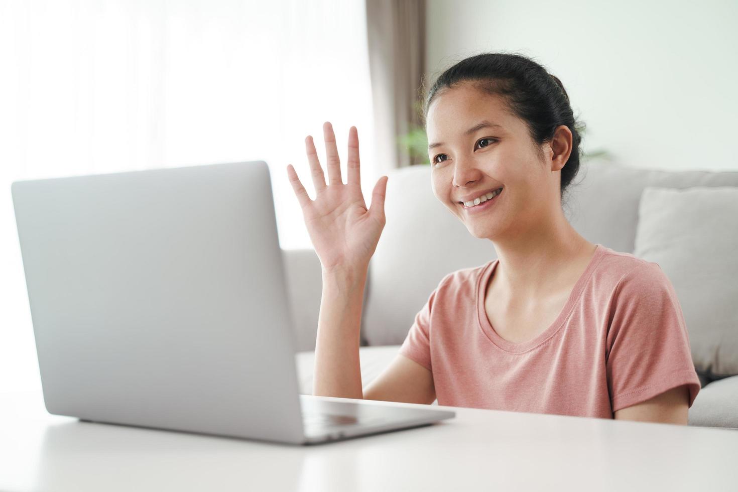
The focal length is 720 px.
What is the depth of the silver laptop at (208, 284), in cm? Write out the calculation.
Edges: (47, 411), (453, 414)
True span ~ 35.2 cm
Apparent span = sqrt((453 - 47)**2 + (414 - 411)**2) = 406 px
Depth = focal length * true span / apparent span = 720 * 35.2 / 406 = 62.4 cm
